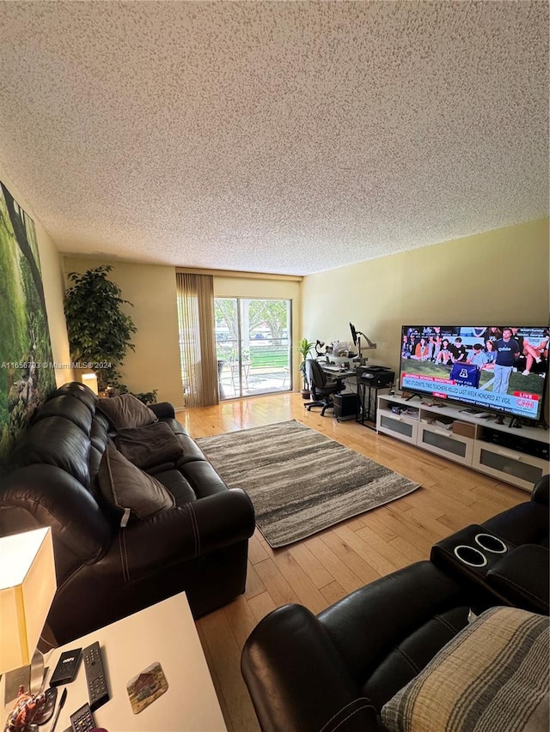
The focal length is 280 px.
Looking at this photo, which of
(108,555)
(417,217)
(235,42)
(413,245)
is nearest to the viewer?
(235,42)

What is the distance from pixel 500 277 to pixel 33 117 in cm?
365

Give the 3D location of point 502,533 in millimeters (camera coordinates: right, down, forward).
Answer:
(1073, 791, 1342)

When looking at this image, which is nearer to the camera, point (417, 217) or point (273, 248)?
point (417, 217)

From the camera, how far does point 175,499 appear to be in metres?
1.72

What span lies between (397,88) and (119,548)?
84.4 inches

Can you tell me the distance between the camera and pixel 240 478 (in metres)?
2.71

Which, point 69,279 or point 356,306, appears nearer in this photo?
point 69,279

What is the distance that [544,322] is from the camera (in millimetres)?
2564

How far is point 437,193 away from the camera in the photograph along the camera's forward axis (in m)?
2.04

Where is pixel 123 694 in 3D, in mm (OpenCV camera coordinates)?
(-409, 889, 767)

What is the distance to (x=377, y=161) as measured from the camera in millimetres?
1626

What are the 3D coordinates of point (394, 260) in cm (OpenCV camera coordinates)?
(163, -143, 386)

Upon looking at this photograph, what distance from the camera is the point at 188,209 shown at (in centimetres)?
229

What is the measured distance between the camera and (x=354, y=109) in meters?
1.22

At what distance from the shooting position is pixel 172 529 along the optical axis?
1.25m

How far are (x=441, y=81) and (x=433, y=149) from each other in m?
0.50

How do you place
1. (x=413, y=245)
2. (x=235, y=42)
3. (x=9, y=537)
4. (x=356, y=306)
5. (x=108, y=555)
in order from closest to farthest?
(x=9, y=537) → (x=235, y=42) → (x=108, y=555) → (x=413, y=245) → (x=356, y=306)

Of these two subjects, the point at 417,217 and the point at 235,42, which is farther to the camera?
the point at 417,217

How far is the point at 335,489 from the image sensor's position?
251 centimetres

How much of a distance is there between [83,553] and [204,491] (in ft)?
2.53

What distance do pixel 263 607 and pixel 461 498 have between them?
1848mm

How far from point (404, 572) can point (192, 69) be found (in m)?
2.07
